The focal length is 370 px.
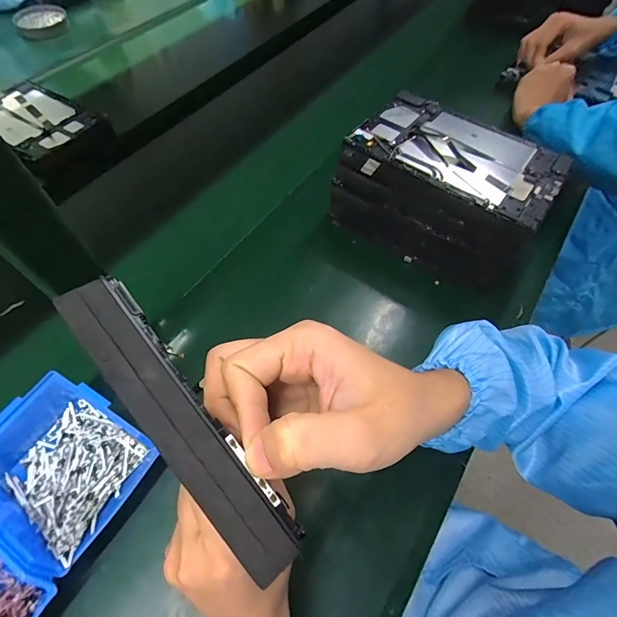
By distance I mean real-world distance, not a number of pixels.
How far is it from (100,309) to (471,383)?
214mm

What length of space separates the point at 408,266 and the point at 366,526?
0.323 m

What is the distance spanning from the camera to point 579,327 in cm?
85.9

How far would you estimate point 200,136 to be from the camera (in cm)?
65.0

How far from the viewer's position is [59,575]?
301 mm

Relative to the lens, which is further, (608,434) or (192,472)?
(608,434)

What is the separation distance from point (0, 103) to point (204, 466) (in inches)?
33.84

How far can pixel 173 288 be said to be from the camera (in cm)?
49.3

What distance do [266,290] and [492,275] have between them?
0.290m

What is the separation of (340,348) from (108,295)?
0.363 ft

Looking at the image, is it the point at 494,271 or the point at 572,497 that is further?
the point at 494,271

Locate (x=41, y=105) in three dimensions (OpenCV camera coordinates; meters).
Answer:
(-0.496, -0.378, 0.681)

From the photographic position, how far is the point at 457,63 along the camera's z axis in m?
0.867

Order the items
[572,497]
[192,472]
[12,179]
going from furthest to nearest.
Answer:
[572,497], [12,179], [192,472]

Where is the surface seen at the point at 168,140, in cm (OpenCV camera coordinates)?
(-25.1, -30.1, 65.6)

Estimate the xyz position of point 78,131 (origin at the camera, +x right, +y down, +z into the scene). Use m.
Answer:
(-0.402, -0.310, 0.640)

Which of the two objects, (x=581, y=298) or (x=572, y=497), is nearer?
(x=572, y=497)

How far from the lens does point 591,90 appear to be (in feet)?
2.294

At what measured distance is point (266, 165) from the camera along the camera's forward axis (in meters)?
0.624

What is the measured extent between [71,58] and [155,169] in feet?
2.067

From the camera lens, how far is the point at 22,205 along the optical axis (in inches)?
9.15

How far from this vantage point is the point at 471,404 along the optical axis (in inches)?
9.13

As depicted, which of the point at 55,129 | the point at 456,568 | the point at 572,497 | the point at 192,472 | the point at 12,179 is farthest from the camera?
the point at 55,129
